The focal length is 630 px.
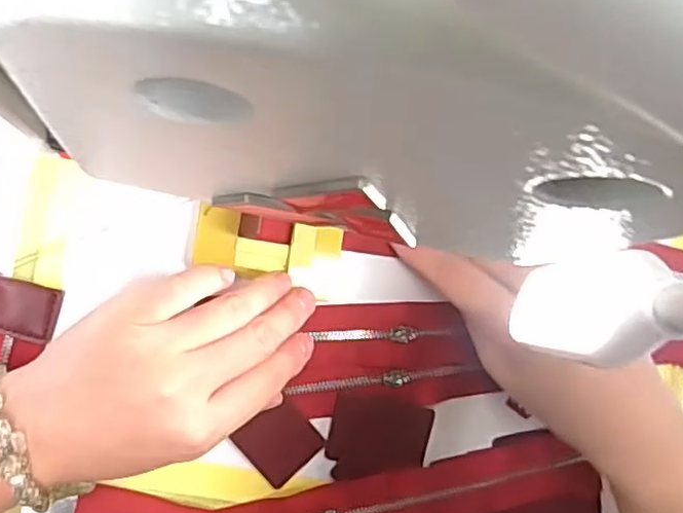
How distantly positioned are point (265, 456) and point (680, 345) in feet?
0.771

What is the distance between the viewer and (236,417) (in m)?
0.250

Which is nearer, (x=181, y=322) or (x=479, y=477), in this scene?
(x=181, y=322)

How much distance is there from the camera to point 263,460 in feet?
1.032

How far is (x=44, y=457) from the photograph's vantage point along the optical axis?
24.1cm

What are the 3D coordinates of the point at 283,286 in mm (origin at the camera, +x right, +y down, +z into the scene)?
(-28, 14, 290)

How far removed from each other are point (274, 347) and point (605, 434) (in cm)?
15.5

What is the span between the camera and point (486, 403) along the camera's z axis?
34.6 centimetres

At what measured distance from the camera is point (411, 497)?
33.6 centimetres

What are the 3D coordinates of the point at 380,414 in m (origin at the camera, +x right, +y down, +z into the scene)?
(0.018, 0.081, 0.331)

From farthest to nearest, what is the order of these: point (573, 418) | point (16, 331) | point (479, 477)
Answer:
point (479, 477) > point (573, 418) > point (16, 331)

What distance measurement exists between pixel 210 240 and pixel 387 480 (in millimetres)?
153

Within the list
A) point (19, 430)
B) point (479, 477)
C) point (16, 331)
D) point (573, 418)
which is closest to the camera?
point (19, 430)

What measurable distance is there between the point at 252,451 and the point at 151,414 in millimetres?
92

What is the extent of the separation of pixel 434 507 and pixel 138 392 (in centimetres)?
18.1

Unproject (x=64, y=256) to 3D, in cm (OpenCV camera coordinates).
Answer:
(-13.5, 0.0, 28.9)

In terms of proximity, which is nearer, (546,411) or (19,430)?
(19,430)

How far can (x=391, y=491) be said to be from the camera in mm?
333

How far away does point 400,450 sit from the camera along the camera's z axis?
336 millimetres

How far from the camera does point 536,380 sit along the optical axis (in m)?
0.311

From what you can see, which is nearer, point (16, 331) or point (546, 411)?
point (16, 331)

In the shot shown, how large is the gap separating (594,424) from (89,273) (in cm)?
24.3

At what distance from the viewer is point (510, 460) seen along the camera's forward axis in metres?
0.348
